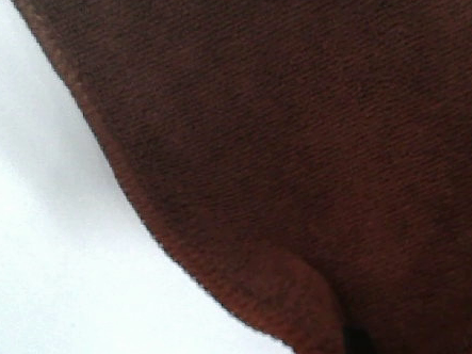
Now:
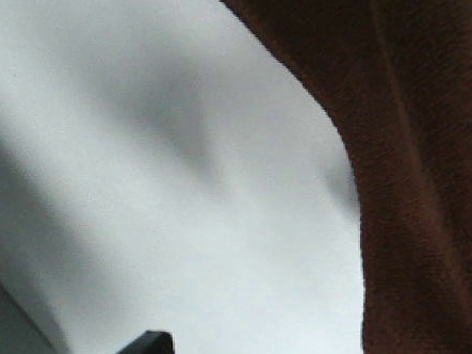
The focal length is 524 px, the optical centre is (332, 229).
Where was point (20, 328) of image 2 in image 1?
out of view
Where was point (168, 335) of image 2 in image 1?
on the gripper
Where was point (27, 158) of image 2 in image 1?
out of view
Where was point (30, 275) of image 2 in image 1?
out of view
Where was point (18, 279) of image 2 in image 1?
out of view
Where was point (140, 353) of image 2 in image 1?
on the gripper
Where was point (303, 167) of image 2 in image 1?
out of view
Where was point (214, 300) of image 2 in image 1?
out of view
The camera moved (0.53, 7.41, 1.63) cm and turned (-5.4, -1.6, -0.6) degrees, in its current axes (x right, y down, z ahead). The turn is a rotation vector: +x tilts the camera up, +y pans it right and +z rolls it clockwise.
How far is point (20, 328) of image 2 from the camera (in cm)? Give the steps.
In image 1: out of view, so can't triangulate
Depth ≈ 20.7 cm
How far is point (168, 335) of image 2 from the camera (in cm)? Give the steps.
In image 1: it moves with the camera, so can't triangulate
Depth ≈ 11.4 cm
